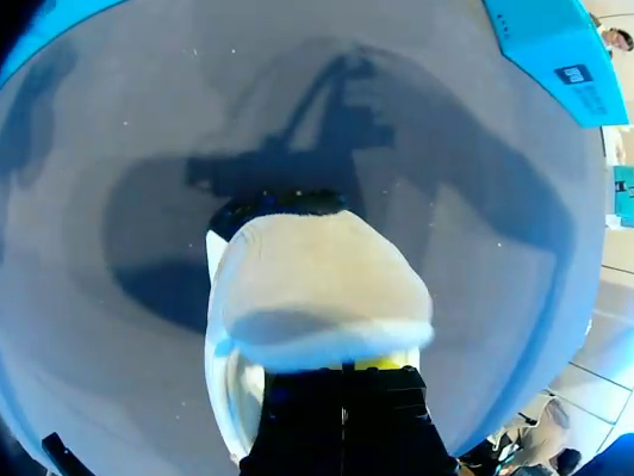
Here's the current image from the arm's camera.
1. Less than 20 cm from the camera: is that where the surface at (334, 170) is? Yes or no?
Yes
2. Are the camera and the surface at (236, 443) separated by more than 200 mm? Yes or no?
No
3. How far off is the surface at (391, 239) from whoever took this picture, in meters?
0.173 m
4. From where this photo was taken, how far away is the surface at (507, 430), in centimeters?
93.5 cm
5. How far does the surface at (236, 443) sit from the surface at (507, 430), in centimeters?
196.2 cm
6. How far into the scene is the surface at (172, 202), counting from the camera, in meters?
0.135 m
